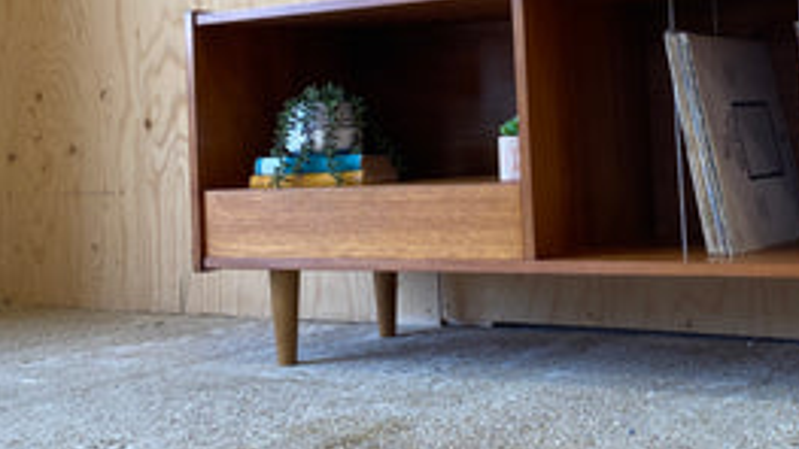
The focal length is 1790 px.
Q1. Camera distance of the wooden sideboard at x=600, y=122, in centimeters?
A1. 272.7 cm.

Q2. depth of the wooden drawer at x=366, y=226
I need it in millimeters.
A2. 2675 mm.

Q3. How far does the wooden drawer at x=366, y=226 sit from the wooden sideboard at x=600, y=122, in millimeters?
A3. 386 mm.

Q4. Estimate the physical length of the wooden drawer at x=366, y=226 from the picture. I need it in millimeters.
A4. 472 mm.

